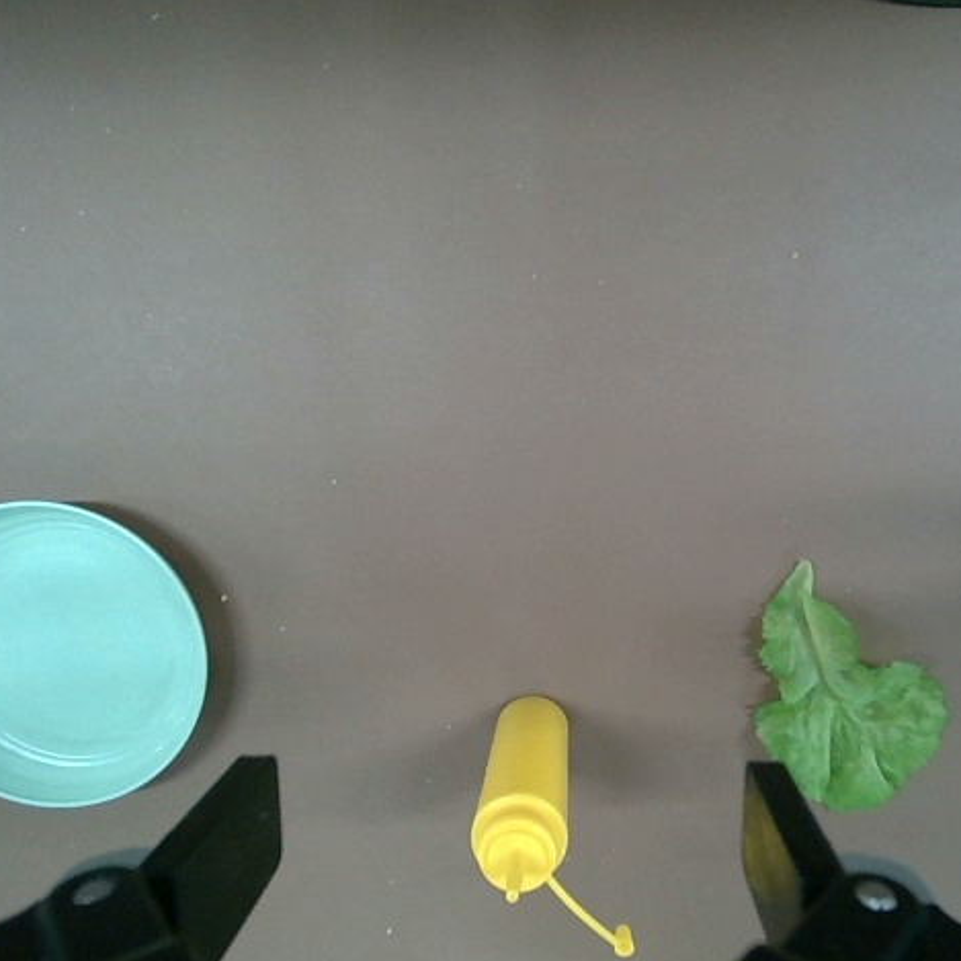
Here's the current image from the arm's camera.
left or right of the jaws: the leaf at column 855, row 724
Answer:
right
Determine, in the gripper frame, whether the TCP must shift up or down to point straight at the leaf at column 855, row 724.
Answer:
down
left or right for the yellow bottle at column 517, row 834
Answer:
left
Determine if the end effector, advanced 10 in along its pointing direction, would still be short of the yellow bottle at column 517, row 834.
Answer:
No.
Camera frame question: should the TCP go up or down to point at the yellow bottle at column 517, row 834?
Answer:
down
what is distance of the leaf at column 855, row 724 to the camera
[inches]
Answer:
20.1
